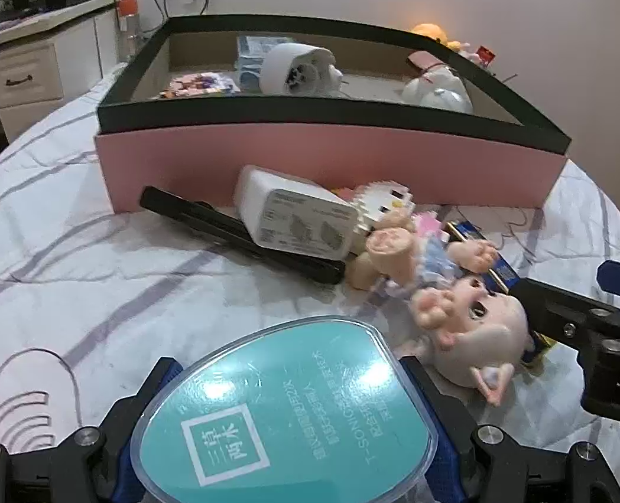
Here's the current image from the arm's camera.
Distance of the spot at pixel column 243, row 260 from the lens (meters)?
0.154

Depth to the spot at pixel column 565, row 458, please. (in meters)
0.063

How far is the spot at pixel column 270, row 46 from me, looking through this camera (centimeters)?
28.2

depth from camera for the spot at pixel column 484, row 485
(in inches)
2.3

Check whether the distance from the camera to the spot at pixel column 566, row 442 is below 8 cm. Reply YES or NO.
NO.

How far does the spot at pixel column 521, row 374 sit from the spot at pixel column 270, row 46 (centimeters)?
30.2

